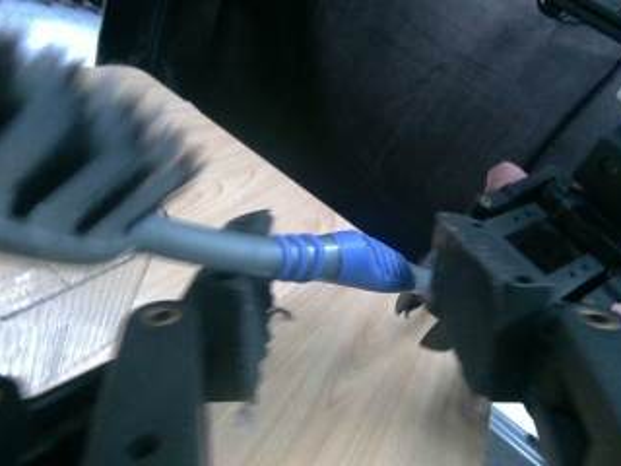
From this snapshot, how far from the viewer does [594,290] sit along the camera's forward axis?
182 millimetres

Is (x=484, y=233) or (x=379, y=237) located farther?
(x=379, y=237)

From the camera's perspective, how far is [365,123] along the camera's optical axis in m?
1.272

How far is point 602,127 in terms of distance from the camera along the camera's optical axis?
1005mm

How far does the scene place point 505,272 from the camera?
79mm

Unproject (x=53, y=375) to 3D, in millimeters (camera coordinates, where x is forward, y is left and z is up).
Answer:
(236, 144, -80)

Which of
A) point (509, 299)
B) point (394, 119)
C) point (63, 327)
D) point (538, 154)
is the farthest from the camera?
point (394, 119)

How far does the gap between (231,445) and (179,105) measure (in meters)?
0.445

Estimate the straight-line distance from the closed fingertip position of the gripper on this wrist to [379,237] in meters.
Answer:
1.253

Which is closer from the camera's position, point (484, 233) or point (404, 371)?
point (484, 233)

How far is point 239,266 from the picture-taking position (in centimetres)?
8.5

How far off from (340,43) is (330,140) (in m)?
0.284

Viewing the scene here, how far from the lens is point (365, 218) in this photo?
135.0cm

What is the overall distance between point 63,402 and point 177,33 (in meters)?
1.512

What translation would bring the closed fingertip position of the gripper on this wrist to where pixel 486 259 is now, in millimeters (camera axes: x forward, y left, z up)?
(-28, -24, -3)

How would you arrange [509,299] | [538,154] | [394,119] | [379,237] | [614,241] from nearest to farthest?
[509,299] → [614,241] → [538,154] → [394,119] → [379,237]

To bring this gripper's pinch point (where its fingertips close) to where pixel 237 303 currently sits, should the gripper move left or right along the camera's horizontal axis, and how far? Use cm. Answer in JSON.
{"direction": "left", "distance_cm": 2.4}

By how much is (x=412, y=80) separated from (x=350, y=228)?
2.682ft

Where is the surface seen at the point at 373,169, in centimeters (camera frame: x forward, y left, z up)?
(129.9, -19.5, 19.5)

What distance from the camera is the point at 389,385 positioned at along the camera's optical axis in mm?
354

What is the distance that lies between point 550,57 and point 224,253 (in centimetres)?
119.9

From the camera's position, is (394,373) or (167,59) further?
(167,59)

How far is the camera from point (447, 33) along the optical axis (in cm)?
111.3

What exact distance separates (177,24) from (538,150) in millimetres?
1138

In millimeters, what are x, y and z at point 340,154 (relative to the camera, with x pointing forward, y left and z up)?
(1333, -96, 249)

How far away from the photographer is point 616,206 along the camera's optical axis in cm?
18.4

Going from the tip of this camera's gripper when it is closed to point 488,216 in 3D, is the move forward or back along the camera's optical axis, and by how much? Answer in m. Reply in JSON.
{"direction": "forward", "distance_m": 0.081}
